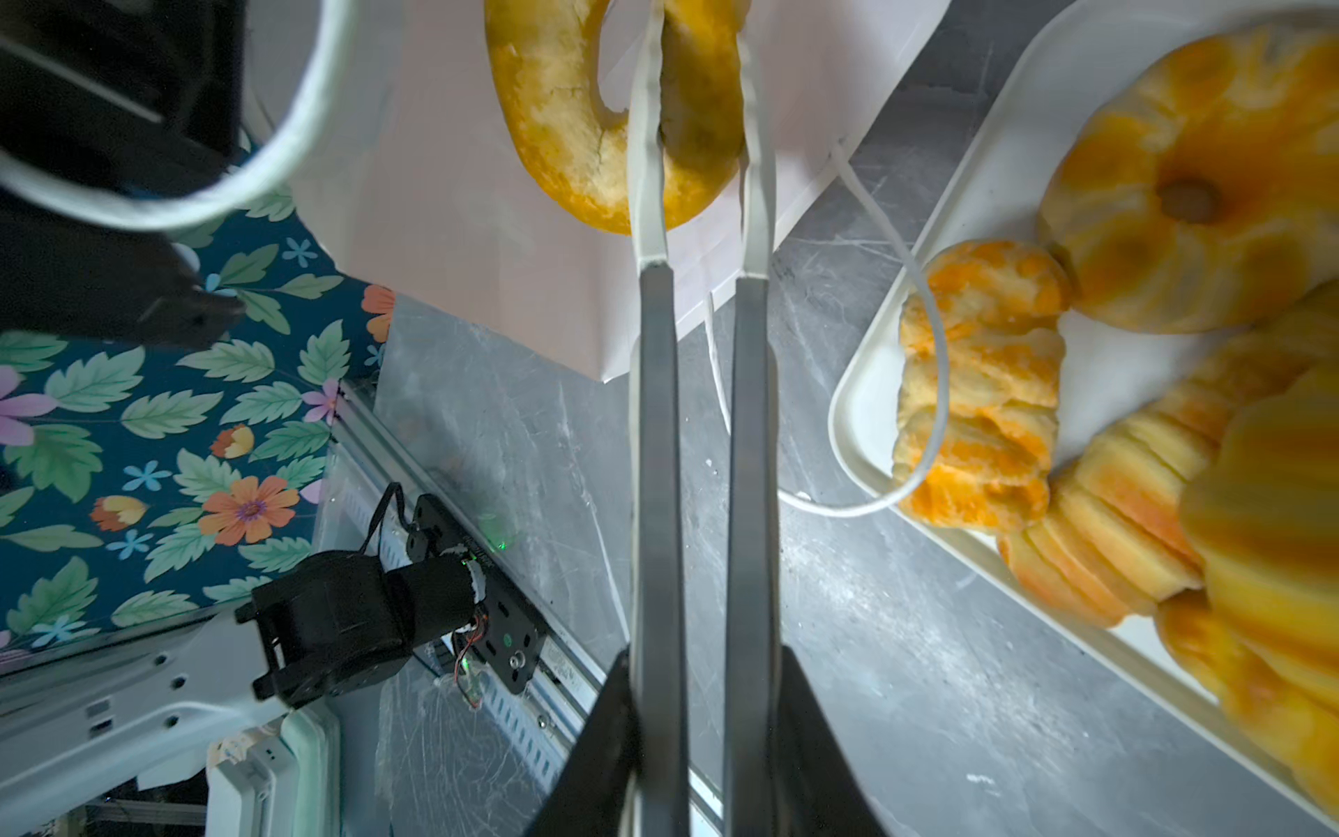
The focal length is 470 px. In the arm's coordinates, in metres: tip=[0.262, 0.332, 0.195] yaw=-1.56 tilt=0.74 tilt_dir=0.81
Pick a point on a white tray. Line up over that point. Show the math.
White tray: at (855, 405)
Spot straight below the gripper: (886, 512)
Gap right in the image ≈ -0.014 m
Gap up in the image ≈ 0.053 m
Image right, in the arm's axes = (cos(yaw), sin(yaw)) = (cos(-1.56), sin(-1.56)) = (0.011, -1.000)
Image up, in the arm's axes = (-sin(yaw), cos(yaw)) = (1.000, 0.011)
Move = gap right · image right + gap up · image up = -0.014 · (0.011, -1.000) + 0.053 · (1.000, 0.011) = (0.053, 0.015) m
Target = tip + move = (0.262, 0.332) + (0.053, 0.015) = (0.315, 0.347) m
Length of the move = √(0.053² + 0.015²) = 0.055 m
Lined up before the move (within 0.02 m)? 0.055 ≥ 0.02, so no
